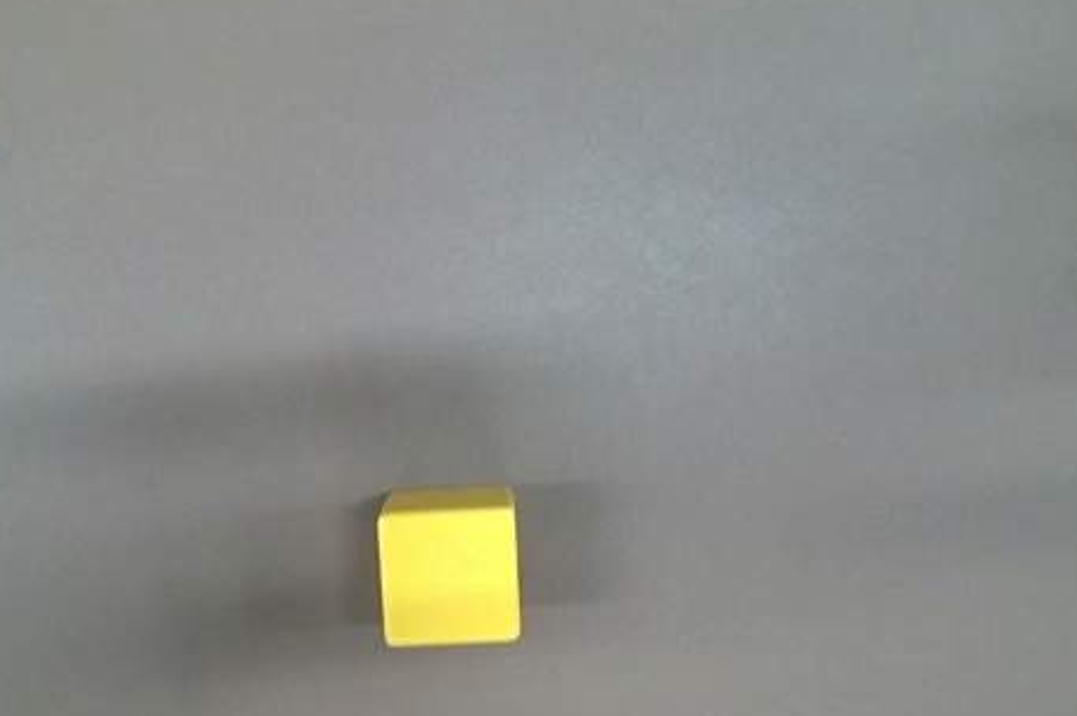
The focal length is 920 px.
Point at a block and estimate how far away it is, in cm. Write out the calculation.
Location: (449, 565)
Edge pixels: (381, 570), (518, 564)
Size in pixels = sqrt((518 - 381)^2 + (570 - 564)^2) = 137 px
Physical size: about 4.9 cm
Depth = focal length * physical size / size in pixels = 920 * 4.9 / 137 = 32.9 cm
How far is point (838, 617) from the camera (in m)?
0.378
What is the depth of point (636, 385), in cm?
36.5
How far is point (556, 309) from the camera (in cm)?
36.1
